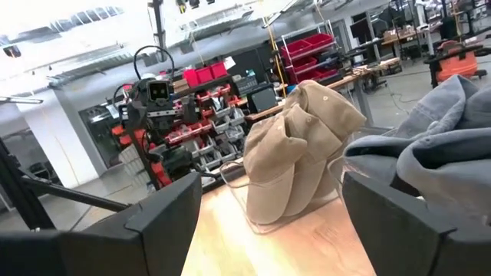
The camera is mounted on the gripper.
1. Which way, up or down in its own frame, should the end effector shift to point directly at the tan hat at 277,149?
Down
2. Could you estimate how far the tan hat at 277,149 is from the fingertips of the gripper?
29.8 centimeters
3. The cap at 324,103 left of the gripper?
No
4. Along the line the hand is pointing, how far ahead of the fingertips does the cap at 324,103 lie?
33.4 centimeters
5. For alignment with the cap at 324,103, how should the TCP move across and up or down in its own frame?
12.6 centimeters right, 3.9 centimeters down
